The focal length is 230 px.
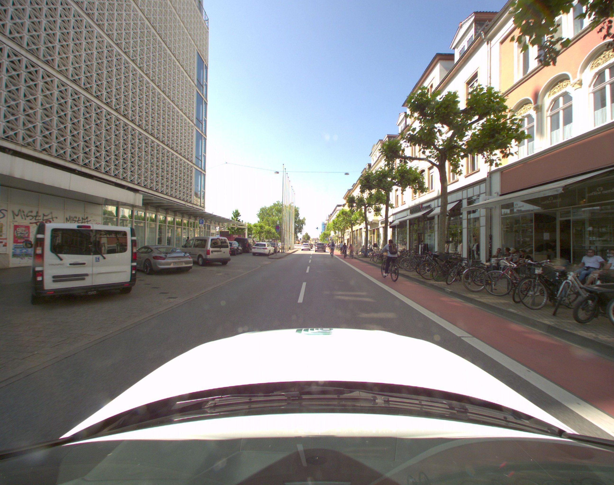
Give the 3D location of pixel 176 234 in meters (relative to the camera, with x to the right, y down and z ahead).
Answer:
(-13.68, -0.63, 23.34)

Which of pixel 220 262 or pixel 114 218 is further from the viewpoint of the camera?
pixel 114 218

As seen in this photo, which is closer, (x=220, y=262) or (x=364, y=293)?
(x=364, y=293)

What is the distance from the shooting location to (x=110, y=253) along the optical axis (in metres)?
5.87

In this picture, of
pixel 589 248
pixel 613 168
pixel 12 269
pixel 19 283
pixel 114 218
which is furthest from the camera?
pixel 114 218

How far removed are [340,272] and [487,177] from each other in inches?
415

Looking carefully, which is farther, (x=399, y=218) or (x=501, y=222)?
(x=399, y=218)

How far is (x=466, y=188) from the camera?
15.3 meters

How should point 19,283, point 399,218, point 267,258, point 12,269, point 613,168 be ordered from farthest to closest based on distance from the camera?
point 399,218
point 267,258
point 12,269
point 19,283
point 613,168

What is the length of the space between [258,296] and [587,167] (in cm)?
1290

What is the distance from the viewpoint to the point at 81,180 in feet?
35.4

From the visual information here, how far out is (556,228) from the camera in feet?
41.9

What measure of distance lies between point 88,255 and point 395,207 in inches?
1118

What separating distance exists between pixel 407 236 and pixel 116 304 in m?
24.1

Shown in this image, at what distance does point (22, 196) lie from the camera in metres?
10.7

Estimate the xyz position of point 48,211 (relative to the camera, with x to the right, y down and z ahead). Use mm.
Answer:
(-13496, -1485, 11795)

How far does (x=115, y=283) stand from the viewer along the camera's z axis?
600cm

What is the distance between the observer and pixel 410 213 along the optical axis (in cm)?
2371

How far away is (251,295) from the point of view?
687cm

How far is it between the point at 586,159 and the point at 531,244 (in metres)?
5.74

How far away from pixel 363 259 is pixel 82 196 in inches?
795

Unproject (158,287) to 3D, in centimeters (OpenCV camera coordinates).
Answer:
(-513, 153, 769)

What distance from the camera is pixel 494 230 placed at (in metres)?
13.0
